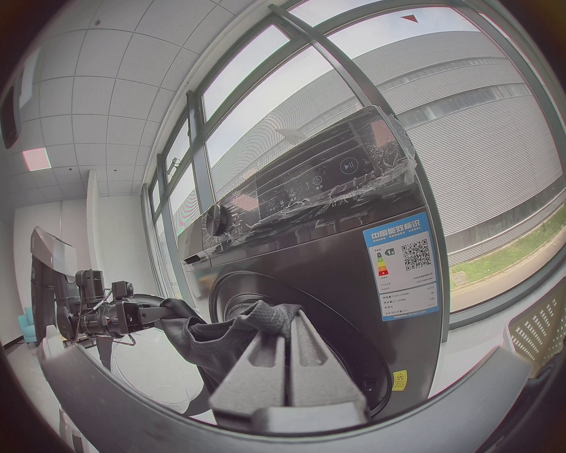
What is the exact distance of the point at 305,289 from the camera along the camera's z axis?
20.0cm

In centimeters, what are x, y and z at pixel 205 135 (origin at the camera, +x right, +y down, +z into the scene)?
(-83.6, -96.2, 136.7)

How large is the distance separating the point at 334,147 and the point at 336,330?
9.34 inches

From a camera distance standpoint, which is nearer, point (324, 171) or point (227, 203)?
point (324, 171)

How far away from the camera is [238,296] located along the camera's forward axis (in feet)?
0.98

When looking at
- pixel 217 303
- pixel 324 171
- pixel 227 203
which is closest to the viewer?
pixel 324 171

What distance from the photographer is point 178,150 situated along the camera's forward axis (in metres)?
1.81

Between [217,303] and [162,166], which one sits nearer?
[217,303]

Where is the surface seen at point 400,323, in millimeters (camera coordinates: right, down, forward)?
(137, 114, 132)

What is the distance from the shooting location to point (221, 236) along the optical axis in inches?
10.93

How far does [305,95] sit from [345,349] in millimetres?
1238

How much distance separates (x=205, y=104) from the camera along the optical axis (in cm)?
136.8

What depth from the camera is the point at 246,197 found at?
243 millimetres

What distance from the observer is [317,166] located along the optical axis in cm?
17.0

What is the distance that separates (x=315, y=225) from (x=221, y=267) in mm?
228

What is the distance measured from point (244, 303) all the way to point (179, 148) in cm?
241.8

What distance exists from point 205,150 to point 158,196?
74.94 inches

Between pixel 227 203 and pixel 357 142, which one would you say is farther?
pixel 227 203

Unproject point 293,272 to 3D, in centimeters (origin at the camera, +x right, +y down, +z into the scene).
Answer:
(1.4, 6.4, 20.6)

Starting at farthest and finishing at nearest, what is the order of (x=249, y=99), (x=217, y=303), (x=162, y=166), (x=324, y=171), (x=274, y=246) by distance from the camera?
(x=162, y=166)
(x=249, y=99)
(x=217, y=303)
(x=274, y=246)
(x=324, y=171)

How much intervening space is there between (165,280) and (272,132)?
3345mm

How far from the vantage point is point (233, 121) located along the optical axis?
1.18 meters

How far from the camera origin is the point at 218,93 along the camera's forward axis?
1.23 metres
